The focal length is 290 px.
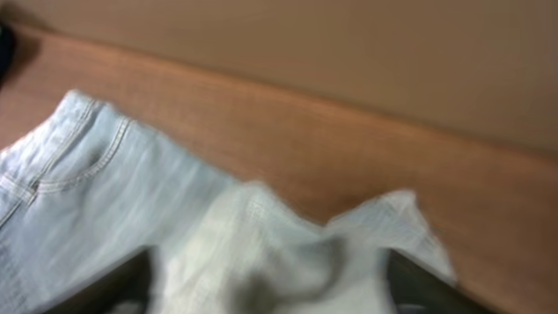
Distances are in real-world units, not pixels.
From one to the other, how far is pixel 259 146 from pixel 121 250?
0.501ft

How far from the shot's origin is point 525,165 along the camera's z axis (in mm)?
258

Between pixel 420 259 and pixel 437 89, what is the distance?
0.140 meters

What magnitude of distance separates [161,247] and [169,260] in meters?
0.014

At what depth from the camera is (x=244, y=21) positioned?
9.74 inches

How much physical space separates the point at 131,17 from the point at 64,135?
5.76 inches

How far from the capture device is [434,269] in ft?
0.733

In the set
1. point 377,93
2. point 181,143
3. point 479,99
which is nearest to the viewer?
point 479,99

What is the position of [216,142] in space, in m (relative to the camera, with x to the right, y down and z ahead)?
(-0.063, -0.014, 0.287)

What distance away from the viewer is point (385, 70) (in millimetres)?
239

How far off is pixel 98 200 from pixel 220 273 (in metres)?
0.139

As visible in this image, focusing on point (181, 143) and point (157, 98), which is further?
point (157, 98)

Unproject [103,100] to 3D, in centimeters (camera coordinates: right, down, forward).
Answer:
(-20.1, -6.5, 32.2)

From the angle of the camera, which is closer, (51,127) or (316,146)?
(316,146)

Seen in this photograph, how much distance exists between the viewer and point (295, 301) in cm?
21.8

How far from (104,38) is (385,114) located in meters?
0.352

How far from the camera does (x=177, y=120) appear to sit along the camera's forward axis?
30.3 cm

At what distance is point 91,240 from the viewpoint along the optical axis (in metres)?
0.248

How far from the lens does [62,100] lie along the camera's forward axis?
326 millimetres

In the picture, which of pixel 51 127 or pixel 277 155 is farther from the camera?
pixel 51 127

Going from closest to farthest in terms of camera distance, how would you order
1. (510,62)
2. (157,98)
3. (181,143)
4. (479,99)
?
1. (510,62)
2. (479,99)
3. (181,143)
4. (157,98)

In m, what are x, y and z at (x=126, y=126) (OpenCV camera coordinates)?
(-0.164, -0.033, 0.303)

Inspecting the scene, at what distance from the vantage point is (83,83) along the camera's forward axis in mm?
335
